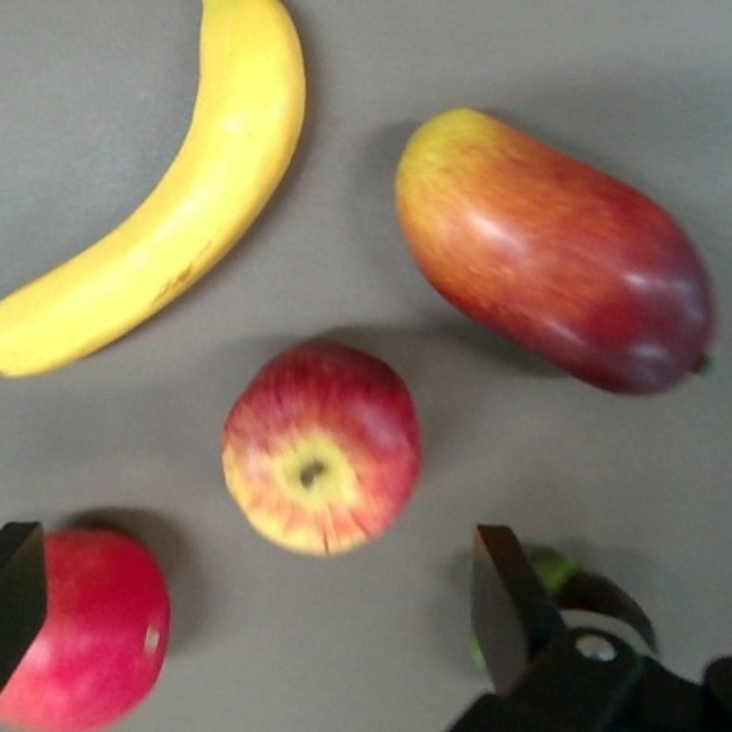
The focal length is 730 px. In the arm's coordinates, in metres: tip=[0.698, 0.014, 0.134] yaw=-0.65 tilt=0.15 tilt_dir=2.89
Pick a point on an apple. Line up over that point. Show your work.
Apple: at (321, 447)
Where the gripper would land: (304, 445)
Gap right in the image ≈ 0.006 m
Gap up in the image ≈ -0.001 m
Image right, in the arm's axes = (cos(yaw), sin(yaw)) = (cos(-0.65), sin(-0.65)) = (0.796, -0.605)
Image up, in the arm's axes = (-sin(yaw), cos(yaw)) = (0.605, 0.796)
Move = gap right * image right + gap up * image up = 0.006 * (0.796, -0.605) + (-0.001) * (0.605, 0.796) = (0.004, -0.004) m
New position = tip + move = (0.698, 0.014) + (0.004, -0.004) = (0.702, 0.010) m
Distance to move = sqrt(0.004^2 + (-0.004)^2) = 0.006 m
Lined up before moving (within 0.02 m)? 0.006 < 0.02, so yes
